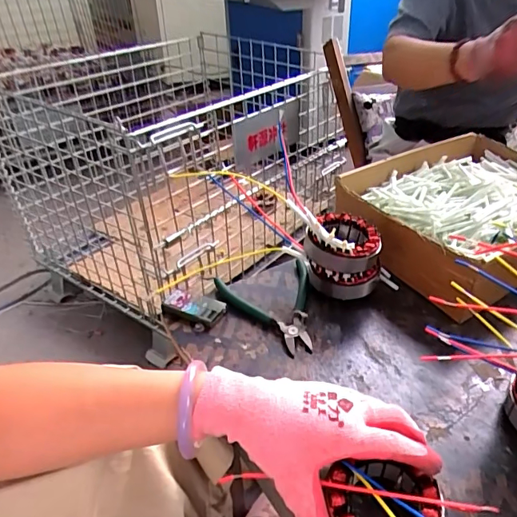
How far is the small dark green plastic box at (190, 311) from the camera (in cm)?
53.1
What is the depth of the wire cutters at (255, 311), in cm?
54.1
